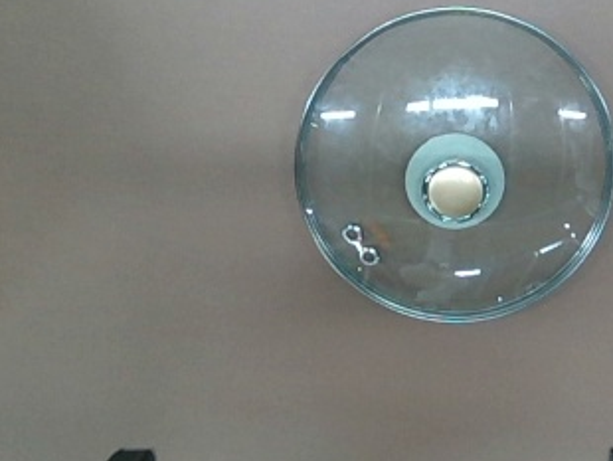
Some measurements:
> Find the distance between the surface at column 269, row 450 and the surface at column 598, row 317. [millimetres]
I get 288 millimetres.
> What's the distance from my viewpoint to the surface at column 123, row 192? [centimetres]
Depth: 61 centimetres.
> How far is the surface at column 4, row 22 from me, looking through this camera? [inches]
About 23 inches.
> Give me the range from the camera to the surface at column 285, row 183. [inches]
Maybe 23 inches.
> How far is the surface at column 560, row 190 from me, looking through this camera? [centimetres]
Maybe 55 centimetres.
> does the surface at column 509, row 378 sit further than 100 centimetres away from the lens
No
